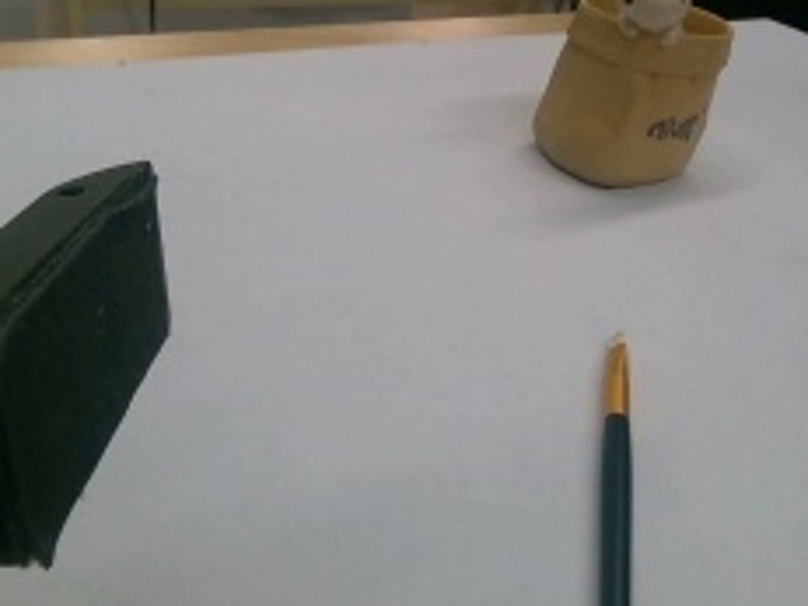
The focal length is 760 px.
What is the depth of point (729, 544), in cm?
19.6
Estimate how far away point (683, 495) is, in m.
0.208
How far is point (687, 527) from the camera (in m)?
0.199
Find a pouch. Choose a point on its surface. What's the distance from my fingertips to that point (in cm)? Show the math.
Where the fingertips would meet: at (483, 206), depth ≈ 11.2 cm
Pouch: at (631, 92), depth ≈ 34.3 cm
Ahead = object depth − fingertip depth = 34.3 − 11.2 = 23.1 cm
Right of the fingertips ≈ 8.7 cm
Down from the fingertips ≈ -4.7 cm
Distance = √(ahead² + right² + down²) = √(23.1² + 8.7² + (-4.7)²) = 25.1 cm
